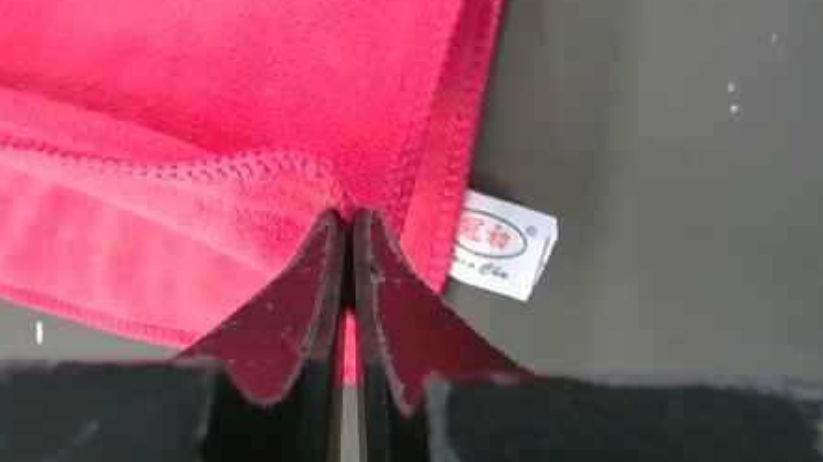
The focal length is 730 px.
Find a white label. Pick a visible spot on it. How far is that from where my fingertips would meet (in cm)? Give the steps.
Where the fingertips would meet: pixel (352, 226), depth: about 14.9 cm
White label: pixel (501, 244), depth: about 20.3 cm
Ahead = object depth - fingertip depth = 20.3 - 14.9 = 5.4 cm
Right of the fingertips: about 4.0 cm
Down from the fingertips: about 1.2 cm
Distance = sqrt(ahead^2 + right^2 + down^2) = sqrt(5.4^2 + 4.0^2 + 1.2^2) = 6.8 cm
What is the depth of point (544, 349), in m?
0.198
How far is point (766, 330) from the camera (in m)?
0.178
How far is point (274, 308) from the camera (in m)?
0.093
